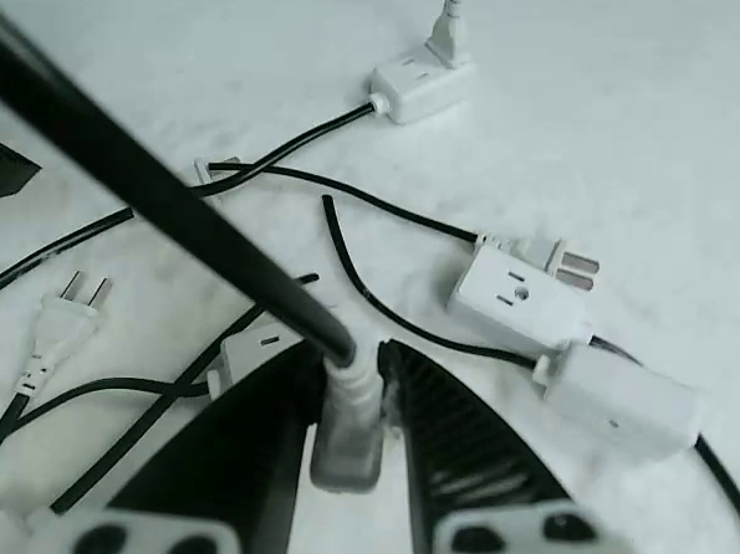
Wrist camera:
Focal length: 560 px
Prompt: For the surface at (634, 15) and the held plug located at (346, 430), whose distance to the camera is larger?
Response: surface at (634, 15)

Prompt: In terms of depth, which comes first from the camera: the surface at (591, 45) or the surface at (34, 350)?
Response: surface at (34, 350)

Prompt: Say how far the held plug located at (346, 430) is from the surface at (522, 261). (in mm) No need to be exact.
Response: 140

